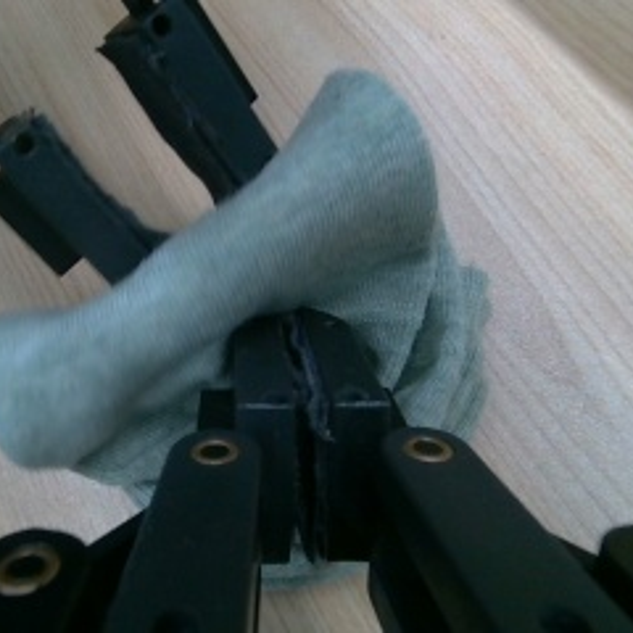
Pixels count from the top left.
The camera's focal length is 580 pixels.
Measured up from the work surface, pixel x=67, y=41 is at 0 mm.
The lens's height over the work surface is 123 mm.
